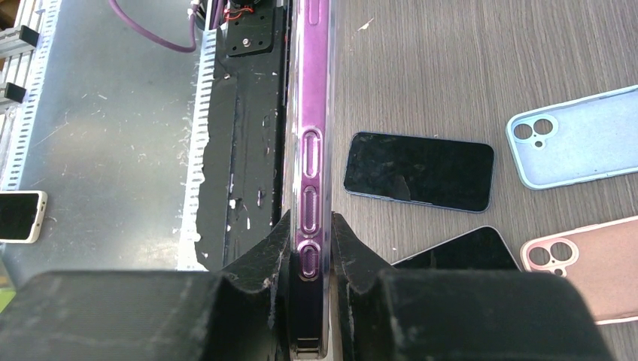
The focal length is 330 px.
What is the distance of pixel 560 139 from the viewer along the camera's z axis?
0.304 metres

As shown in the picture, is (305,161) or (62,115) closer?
(305,161)

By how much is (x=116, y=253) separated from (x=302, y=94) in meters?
0.465

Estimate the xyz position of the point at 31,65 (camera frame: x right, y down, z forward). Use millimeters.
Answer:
(-535, -214, 597)

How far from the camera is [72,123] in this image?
525 millimetres

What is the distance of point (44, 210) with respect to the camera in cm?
49.3

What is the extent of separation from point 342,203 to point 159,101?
0.320m

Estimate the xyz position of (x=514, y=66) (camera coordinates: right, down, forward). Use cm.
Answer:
(20.1, -11.9, 33.5)

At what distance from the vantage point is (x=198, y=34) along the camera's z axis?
1.586 feet

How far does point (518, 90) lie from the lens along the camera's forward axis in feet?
1.077

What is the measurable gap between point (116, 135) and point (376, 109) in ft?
1.275

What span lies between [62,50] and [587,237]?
2.654ft

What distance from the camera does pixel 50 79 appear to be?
57.0 cm

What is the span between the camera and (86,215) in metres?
0.469

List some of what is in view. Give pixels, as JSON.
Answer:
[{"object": "clear purple phone case", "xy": [311, 143]}]

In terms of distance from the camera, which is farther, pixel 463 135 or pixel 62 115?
pixel 62 115

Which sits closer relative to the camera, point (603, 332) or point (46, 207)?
point (603, 332)

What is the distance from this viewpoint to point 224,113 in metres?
0.433
